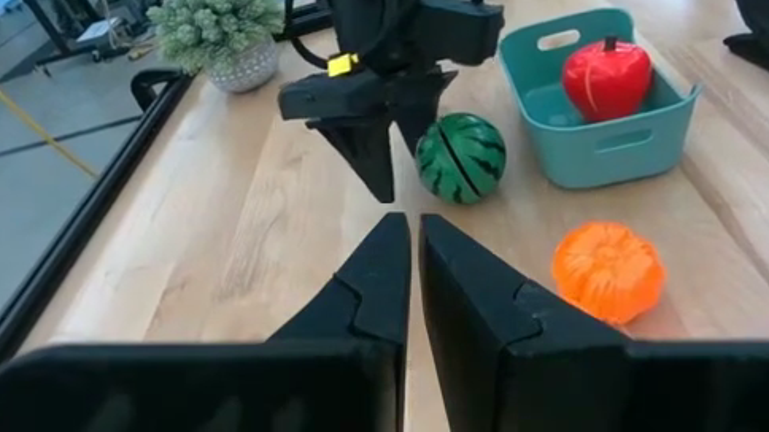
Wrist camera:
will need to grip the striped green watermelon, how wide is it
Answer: 6.1 cm.
